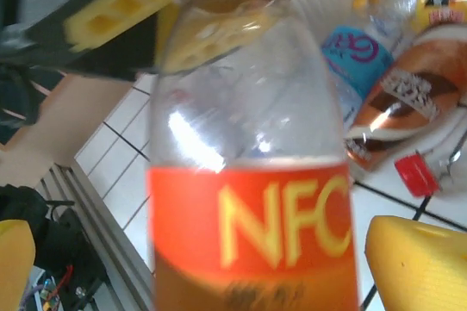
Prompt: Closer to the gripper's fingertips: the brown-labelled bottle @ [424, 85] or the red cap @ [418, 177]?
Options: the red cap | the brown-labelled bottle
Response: the red cap

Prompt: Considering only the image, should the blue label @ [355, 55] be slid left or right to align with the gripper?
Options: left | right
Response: left

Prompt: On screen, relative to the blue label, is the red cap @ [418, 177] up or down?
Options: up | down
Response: down

